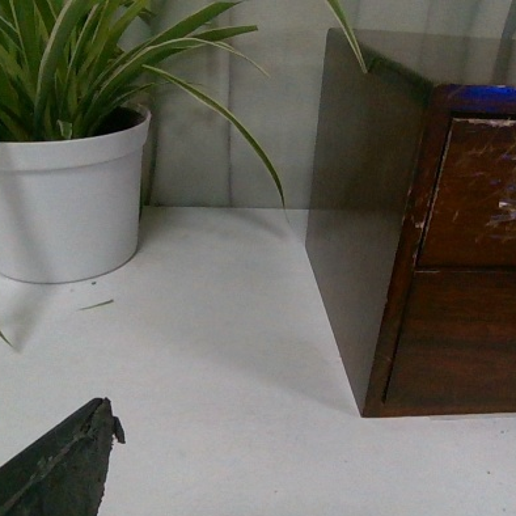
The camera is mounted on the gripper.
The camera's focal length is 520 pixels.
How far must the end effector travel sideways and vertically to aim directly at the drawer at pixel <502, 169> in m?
0.101 m right and 0.007 m up should do it.

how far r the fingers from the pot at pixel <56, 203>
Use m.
roughly 0.375 m

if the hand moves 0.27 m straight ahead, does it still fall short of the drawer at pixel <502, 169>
no

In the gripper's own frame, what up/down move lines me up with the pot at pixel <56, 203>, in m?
The TCP, moving up or down in the end effector's frame to center on the pot at pixel <56, 203>, needs to go 0.055 m down.

